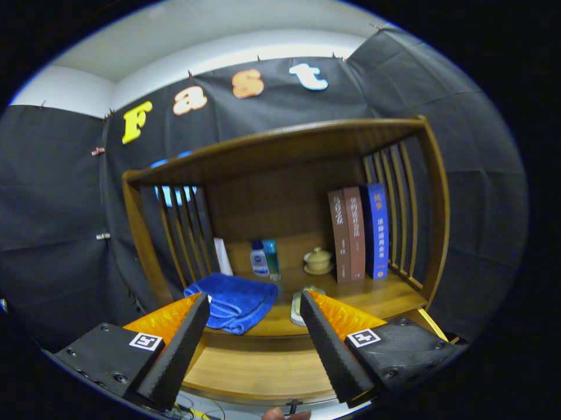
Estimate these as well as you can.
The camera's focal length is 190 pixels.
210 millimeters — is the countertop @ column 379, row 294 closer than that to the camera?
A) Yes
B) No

B

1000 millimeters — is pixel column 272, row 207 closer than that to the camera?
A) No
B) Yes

B

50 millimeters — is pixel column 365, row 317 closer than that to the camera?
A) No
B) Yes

A

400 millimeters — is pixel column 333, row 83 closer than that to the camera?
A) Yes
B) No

B

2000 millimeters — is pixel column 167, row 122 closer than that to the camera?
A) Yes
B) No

A

